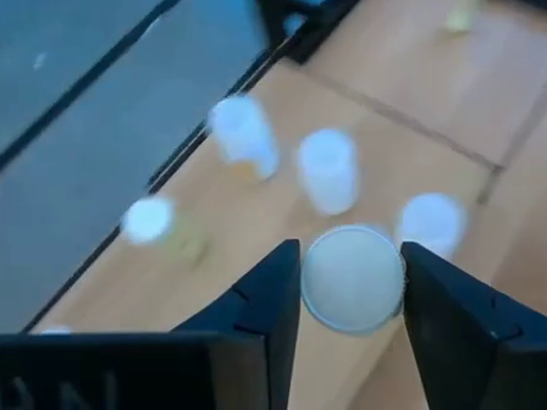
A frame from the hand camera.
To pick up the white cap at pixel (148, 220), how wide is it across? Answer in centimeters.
2.8 centimeters
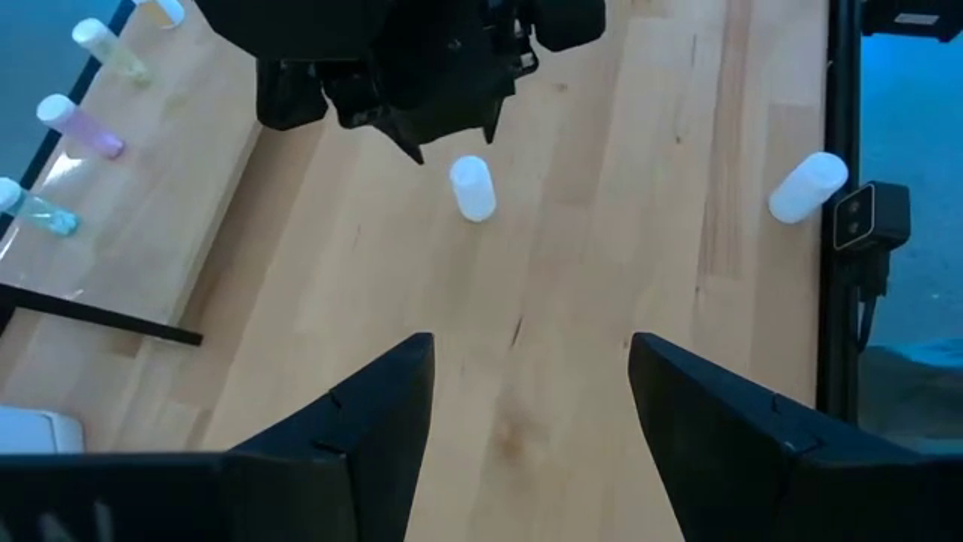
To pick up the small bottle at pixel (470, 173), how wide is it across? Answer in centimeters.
3.1 centimeters
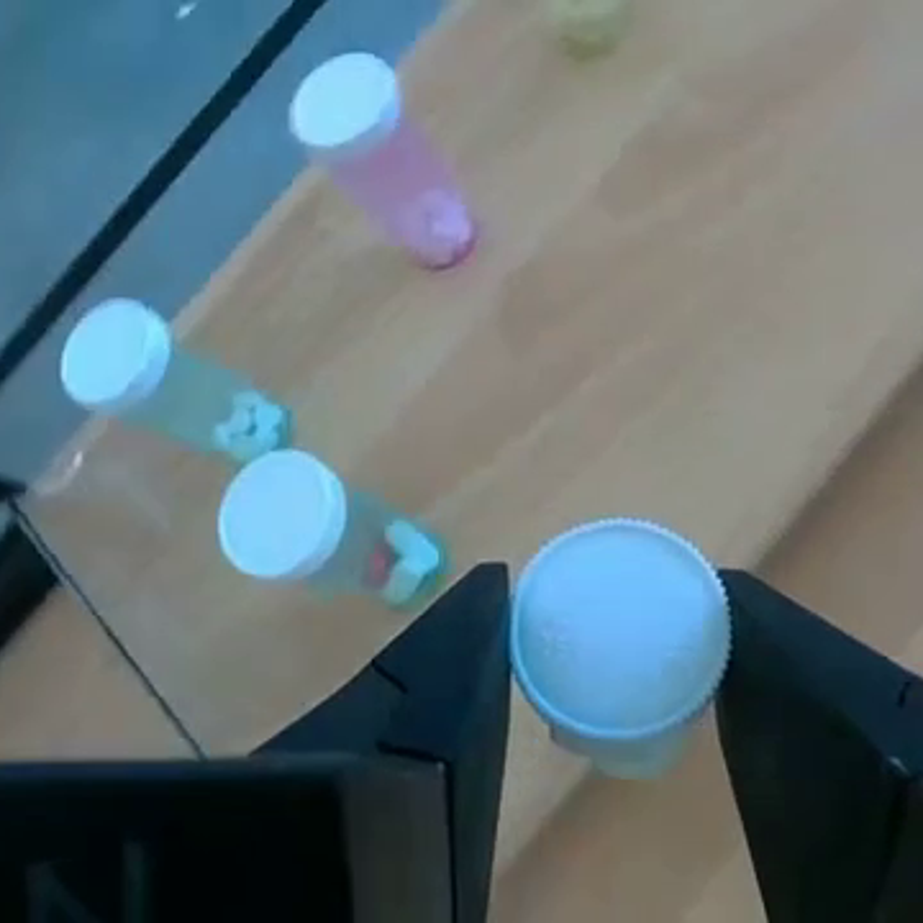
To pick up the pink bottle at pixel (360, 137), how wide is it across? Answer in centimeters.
2.4 centimeters
